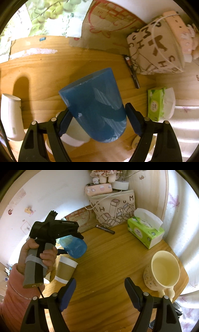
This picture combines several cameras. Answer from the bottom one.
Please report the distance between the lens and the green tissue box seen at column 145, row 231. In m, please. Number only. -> 0.208
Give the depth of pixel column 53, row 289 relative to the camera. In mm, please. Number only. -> 251
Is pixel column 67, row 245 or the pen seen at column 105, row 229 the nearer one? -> pixel column 67, row 245
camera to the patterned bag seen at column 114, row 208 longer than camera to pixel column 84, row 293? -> Yes.
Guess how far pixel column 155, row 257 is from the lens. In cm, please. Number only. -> 15.4
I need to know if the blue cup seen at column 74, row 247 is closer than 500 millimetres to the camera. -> Yes.
